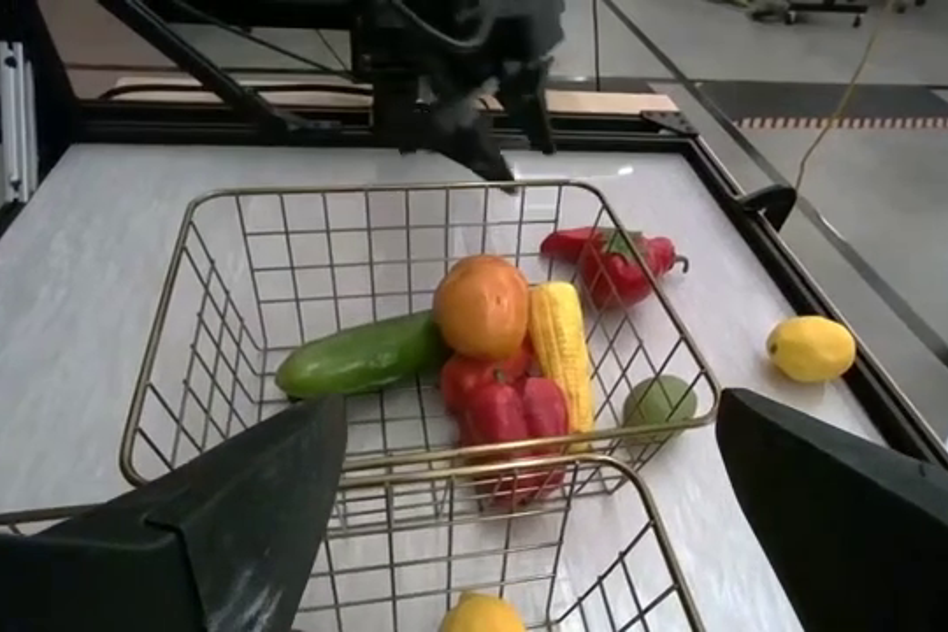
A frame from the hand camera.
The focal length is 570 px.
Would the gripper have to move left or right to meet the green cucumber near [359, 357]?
left

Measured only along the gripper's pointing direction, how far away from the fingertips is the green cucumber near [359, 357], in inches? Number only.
10.2

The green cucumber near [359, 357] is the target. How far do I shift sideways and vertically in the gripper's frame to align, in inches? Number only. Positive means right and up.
(-3.7, -4.1)

